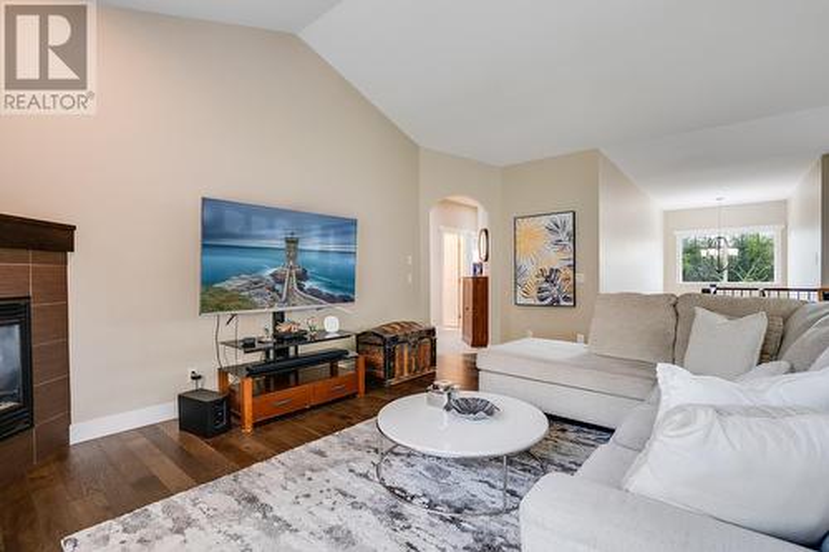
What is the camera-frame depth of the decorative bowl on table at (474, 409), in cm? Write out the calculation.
Opposite edges: (446, 403), (497, 411)
Physical size across the line of sight: about 27.9 cm
Size in the image = sqrt((497 - 446)^2 + (411 - 403)^2) = 52 px
Focal length: about 420 px
Depth = focal length * physical size / size in the image = 420 * 27.9 / 52 = 225.3 cm
